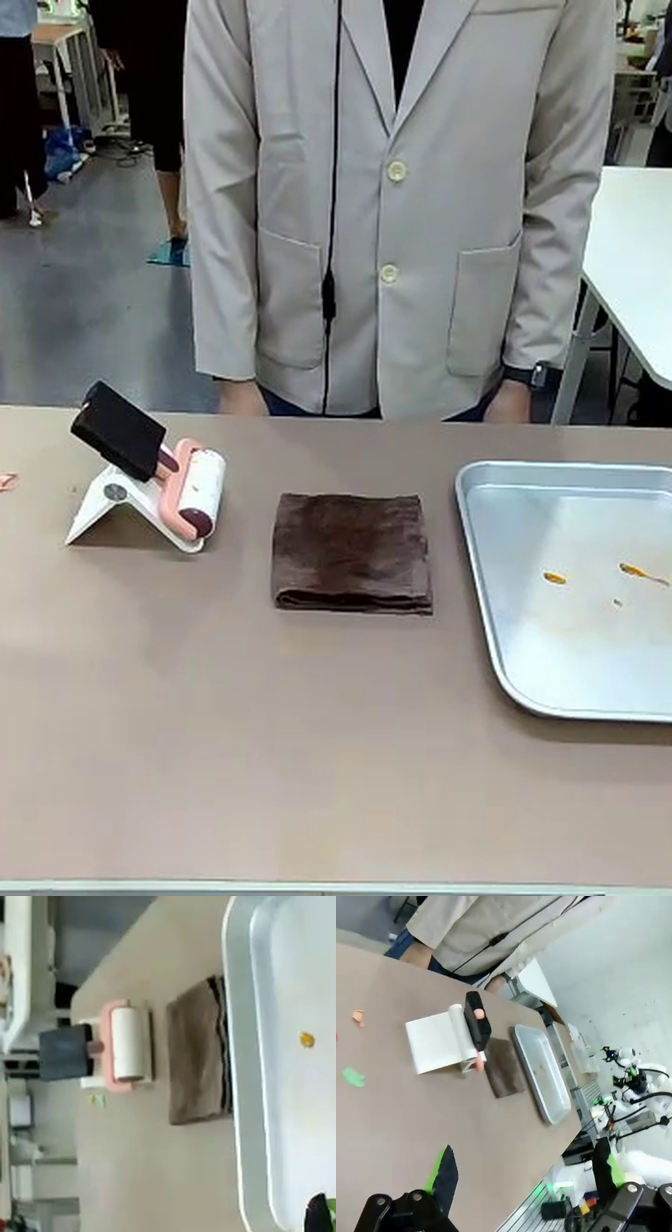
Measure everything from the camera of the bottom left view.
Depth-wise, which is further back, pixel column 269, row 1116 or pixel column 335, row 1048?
Pixel column 269, row 1116.
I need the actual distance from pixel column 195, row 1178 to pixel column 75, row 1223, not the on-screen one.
71.5 in.
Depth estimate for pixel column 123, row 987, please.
38.9 in.
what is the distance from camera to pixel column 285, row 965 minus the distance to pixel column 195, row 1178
-7.2 in.
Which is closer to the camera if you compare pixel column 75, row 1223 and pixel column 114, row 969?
Pixel column 114, row 969.
